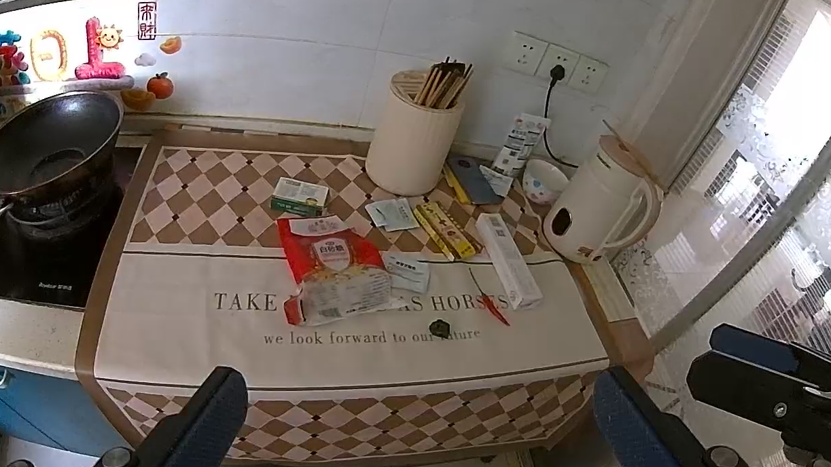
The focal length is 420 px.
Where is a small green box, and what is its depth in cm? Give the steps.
Position in the image: (299, 195)
Edge pixels: (271, 194), (326, 203)
Size in pixels = sqrt((326 - 271)**2 + (203 - 194)**2) = 56 px
Real size ~ 10.0 cm
Depth = focal length * real size / size in pixels = 420 * 10.0 / 56 = 75.0 cm
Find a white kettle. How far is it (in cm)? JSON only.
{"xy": [604, 211], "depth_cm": 73.3}
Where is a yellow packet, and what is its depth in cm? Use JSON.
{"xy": [446, 231], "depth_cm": 76.2}
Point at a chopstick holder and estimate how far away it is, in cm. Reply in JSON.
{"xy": [415, 143], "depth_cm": 73.2}
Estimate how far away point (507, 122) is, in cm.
91.4
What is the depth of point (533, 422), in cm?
73.2
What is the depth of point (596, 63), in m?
0.811
